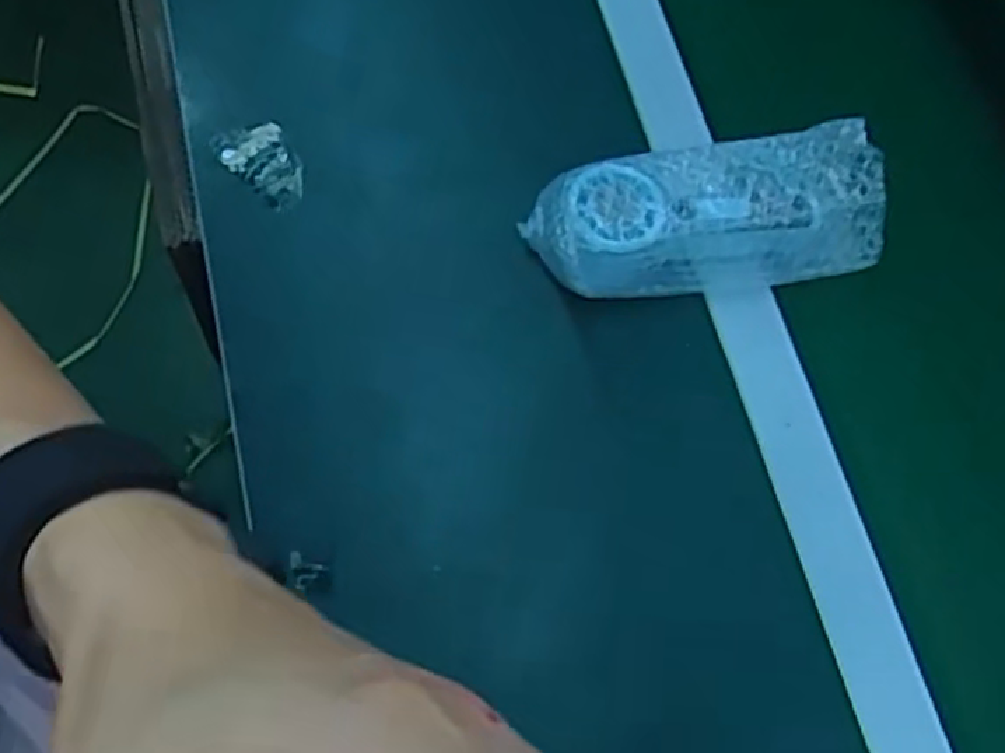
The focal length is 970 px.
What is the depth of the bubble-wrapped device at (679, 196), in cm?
58.2
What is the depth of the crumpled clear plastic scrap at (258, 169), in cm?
65.9
